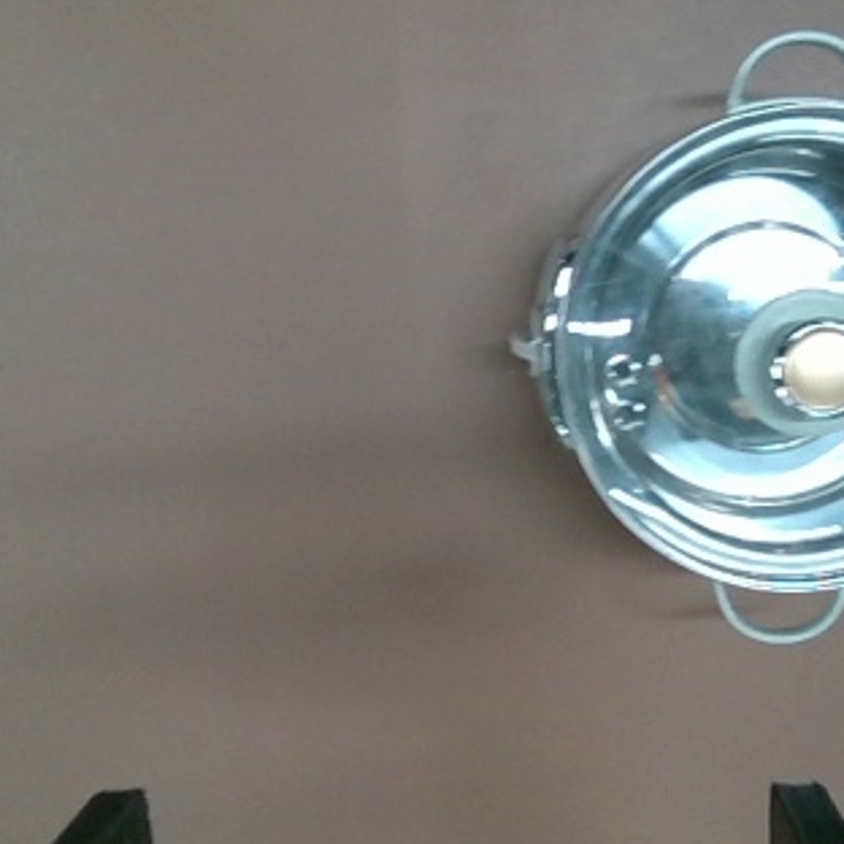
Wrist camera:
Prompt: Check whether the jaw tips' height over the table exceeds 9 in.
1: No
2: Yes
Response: 2: Yes

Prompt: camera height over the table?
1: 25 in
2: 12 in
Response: 1: 25 in

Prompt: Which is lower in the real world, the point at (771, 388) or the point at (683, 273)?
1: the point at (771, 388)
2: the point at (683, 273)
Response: 2: the point at (683, 273)

